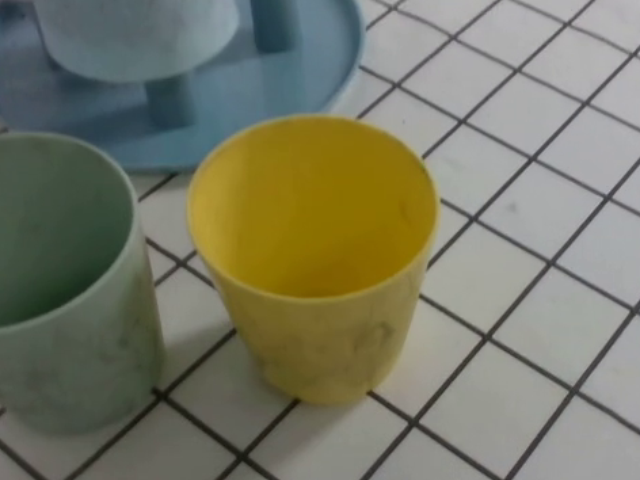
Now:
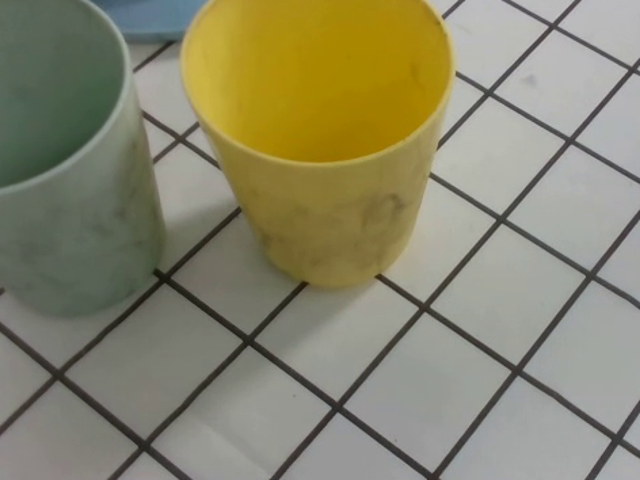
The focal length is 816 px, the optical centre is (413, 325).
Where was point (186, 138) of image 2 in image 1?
[187, 263]
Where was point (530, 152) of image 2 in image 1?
[513, 273]
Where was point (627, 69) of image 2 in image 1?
[602, 198]
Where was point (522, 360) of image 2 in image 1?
[509, 473]
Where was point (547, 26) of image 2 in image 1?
[526, 159]
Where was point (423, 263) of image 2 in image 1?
[413, 378]
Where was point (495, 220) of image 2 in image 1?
[481, 338]
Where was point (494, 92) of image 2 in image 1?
[478, 218]
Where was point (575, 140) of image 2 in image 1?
[556, 262]
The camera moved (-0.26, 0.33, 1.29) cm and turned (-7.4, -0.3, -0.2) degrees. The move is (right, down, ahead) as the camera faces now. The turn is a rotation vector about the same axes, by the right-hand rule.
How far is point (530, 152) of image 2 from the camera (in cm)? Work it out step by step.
In image 1: (513, 273)
Lens distortion: small
With the camera's turn undone = (513, 273) rotated by (7.4, 0.3, 0.2) degrees = (519, 166)
Parallax in y = 166 - 152 = 14 px
Pixels from centre = 166 - 325 = -159 px
Depth = (focal length * move down - pixels from centre * move ahead) / parallax = (816 * 0.33 - (-159) * 1.29) / 14 = (269.28 - (-205.11)) / 14 = 474.39 / 14 = 33.9 cm
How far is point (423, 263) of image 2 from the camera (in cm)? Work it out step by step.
In image 1: (413, 378)
Lens distortion: small
With the camera's turn undone = (413, 378) rotated by (7.4, 0.3, 0.2) degrees = (417, 272)
Parallax in y = 272 - 263 = 9 px, too small to triangulate
Depth ~ 30.9 cm
